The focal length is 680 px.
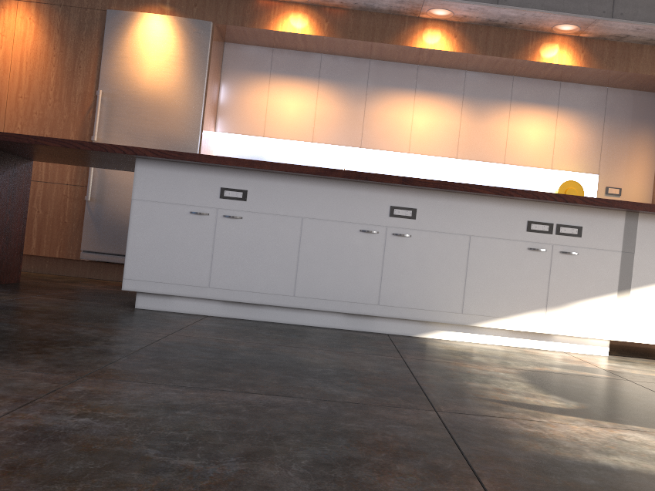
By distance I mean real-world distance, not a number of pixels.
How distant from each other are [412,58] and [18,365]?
528cm

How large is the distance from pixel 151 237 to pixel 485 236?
2031mm

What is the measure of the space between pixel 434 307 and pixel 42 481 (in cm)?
313

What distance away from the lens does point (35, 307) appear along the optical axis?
12.5 ft

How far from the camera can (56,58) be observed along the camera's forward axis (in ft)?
20.8

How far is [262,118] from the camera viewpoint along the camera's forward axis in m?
6.85

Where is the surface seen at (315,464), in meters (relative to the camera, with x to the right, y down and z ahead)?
(-0.02, 0.48, 1.49)

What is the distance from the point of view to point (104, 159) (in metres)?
4.55

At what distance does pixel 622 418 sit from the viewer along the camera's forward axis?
90.6 inches

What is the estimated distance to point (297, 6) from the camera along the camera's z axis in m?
6.31

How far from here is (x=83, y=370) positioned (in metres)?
2.25

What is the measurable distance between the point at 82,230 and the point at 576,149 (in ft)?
15.9

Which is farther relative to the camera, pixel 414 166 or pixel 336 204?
pixel 414 166

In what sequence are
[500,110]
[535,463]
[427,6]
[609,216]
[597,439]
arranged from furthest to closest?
[500,110] > [427,6] > [609,216] > [597,439] > [535,463]

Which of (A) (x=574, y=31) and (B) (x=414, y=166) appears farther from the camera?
(B) (x=414, y=166)

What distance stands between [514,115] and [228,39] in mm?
2933

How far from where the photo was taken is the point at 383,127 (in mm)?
6833

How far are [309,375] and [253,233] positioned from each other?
5.82ft

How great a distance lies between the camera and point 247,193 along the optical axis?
13.7 feet

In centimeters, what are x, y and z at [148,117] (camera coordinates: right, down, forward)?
(-161, -115, 625)

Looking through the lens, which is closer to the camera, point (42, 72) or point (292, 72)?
point (42, 72)

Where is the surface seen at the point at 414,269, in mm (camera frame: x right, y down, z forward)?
(534, 146, 4158)

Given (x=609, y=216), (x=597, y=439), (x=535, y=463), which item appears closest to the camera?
(x=535, y=463)
